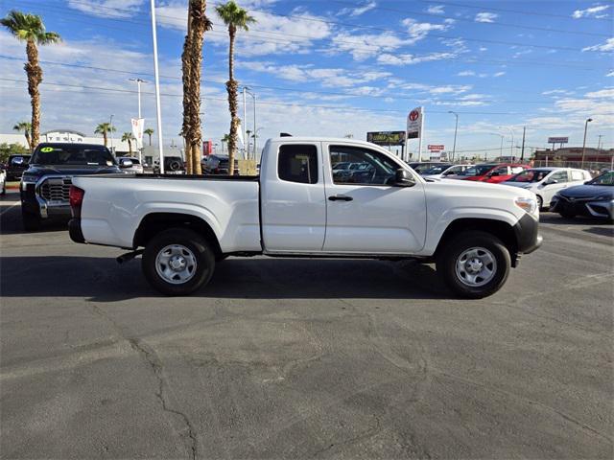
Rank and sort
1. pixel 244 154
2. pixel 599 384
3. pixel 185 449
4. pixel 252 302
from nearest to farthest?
pixel 185 449 → pixel 599 384 → pixel 252 302 → pixel 244 154

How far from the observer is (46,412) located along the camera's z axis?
2.93m

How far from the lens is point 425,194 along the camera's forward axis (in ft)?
17.2

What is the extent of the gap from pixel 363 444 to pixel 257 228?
121 inches

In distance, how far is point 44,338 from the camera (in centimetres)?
411

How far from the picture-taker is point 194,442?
2.64m

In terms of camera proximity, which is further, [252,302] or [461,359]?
[252,302]

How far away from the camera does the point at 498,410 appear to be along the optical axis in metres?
3.02

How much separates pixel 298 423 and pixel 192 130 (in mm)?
15555

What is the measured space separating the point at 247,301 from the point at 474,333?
2.59 metres

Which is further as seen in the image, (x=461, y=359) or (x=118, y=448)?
(x=461, y=359)

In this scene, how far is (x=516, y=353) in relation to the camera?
155 inches

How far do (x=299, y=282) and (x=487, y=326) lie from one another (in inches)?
101

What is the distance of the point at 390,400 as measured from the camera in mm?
3123

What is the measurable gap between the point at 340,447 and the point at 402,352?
1463mm

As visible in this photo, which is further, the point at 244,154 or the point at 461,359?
the point at 244,154

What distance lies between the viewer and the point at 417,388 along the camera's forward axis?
10.8ft

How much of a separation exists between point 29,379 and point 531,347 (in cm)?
436

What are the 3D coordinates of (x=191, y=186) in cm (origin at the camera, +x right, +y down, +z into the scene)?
(-139, -53, 518)

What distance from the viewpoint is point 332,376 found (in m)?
3.46

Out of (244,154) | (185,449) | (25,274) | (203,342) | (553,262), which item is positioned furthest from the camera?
(244,154)

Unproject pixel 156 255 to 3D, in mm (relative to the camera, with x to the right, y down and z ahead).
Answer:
(-1836, 311, 5254)

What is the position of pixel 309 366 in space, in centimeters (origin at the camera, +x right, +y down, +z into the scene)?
(2, 115, 362)
